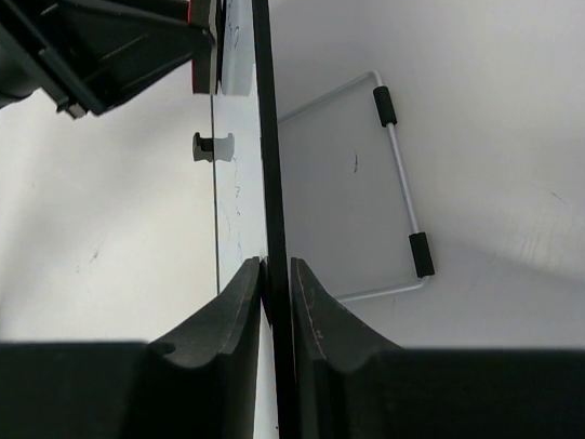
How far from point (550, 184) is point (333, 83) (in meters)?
0.162

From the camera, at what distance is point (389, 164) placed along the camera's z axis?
11.00 inches

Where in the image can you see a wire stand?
[402, 183]

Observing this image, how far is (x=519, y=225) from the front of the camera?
23.0 cm

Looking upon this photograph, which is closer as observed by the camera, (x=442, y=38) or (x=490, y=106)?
(x=490, y=106)

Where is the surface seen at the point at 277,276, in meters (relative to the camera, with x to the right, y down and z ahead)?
(-0.004, 0.016, 0.119)

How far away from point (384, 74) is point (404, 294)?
14.9cm

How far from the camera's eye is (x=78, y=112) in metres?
0.258

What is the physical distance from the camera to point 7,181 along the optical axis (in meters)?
0.721

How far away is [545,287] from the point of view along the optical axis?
0.220m

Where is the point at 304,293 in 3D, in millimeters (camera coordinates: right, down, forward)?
(3, 19, 108)

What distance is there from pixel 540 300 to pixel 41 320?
1.958 feet

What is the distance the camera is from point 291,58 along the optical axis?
1.128ft

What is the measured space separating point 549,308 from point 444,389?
22.3cm

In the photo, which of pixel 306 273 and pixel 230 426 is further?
pixel 306 273

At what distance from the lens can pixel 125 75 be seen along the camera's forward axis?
256 millimetres

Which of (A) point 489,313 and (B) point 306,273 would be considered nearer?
(B) point 306,273

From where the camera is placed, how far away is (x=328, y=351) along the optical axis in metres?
0.073
